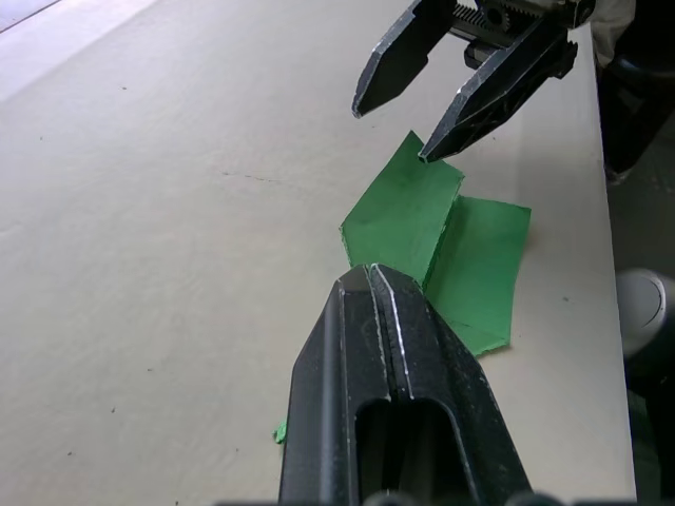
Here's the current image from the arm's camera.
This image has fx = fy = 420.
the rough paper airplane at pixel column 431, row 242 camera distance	18.4 centimetres.
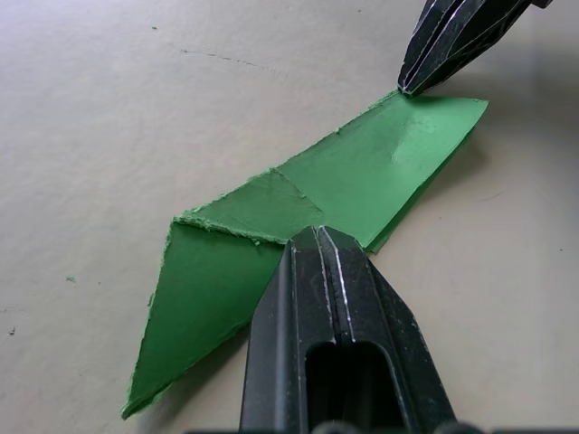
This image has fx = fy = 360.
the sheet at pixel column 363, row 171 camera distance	12.1 centimetres.
